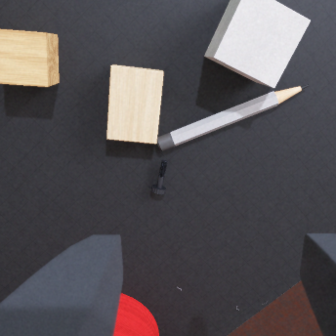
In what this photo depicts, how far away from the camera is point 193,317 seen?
11.08 inches

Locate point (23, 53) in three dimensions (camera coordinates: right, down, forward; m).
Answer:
(-0.073, -0.058, 0.196)

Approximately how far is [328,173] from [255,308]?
0.377ft

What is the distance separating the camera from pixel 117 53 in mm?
224

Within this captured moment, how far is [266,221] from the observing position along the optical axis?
0.855 feet

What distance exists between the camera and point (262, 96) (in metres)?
0.229

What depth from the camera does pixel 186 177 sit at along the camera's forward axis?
248 millimetres

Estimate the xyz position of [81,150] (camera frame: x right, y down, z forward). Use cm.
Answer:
(-5.4, -1.0, 23.9)

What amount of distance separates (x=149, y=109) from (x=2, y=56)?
8.0 cm

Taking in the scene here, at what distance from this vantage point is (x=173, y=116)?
236 mm

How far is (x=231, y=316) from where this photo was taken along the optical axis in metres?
0.283

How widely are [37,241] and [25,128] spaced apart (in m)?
0.078

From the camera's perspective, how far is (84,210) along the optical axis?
0.824ft

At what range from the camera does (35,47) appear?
0.195m

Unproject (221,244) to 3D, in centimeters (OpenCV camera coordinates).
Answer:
(3.8, 5.4, 26.4)
